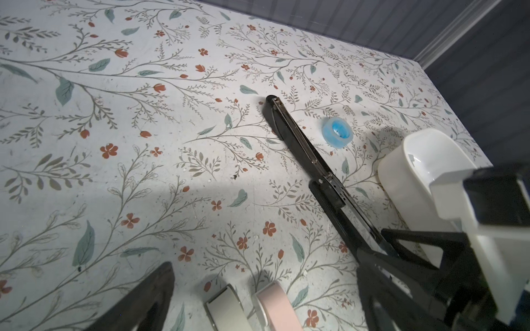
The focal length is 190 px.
Can you tell me whether moving the gripper 68 millimetres forward would bring its fingertips beyond the white dispenser at (226, 306)? True or false?
=> true
What's the sideways direction that gets the gripper in line with the pink dispenser at (277, 303)?
=> right
From the camera's view, does the white dispenser at (226, 306) sit left or right of the gripper?
=> left
